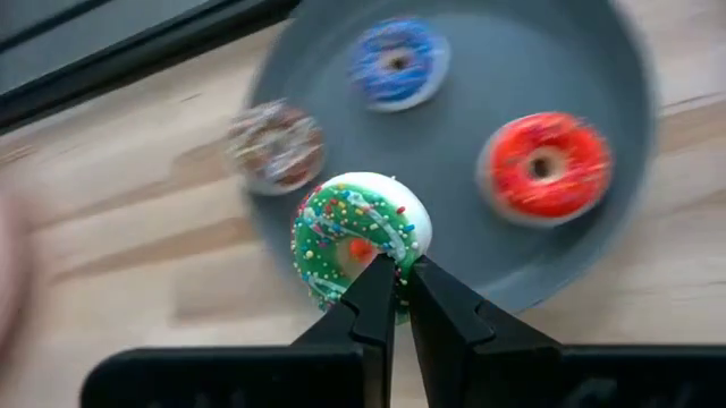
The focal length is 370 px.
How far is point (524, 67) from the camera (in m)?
0.178
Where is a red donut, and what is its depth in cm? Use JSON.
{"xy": [545, 167], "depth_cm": 15.6}
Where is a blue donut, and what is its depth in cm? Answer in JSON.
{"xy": [396, 60], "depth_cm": 18.7}
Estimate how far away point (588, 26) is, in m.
0.168
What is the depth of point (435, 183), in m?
0.185
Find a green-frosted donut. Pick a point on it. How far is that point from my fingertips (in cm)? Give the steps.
Where the fingertips would meet: pixel (404, 267), depth ~ 10.9 cm
Green-frosted donut: pixel (357, 231), depth ~ 10.6 cm
Ahead = object depth - fingertip depth = 10.6 - 10.9 = -0.3 cm
Right of the fingertips ~ -1.4 cm
Down from the fingertips ~ -1.1 cm
Total distance = sqrt(ahead**2 + right**2 + down**2) = sqrt((-0.3)**2 + (-1.4)**2 + (-1.1)**2) = 1.8 cm
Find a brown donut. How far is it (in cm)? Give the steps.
Position in the image: (276, 144)
Edges: (257, 105), (299, 189)
Apparent size = sqrt((299 - 257)**2 + (189 - 105)**2) = 94 px
Real size ~ 5.3 cm
Distance from the camera = focal length * real size / apparent size = 370 * 5.3 / 94 = 20.9 cm
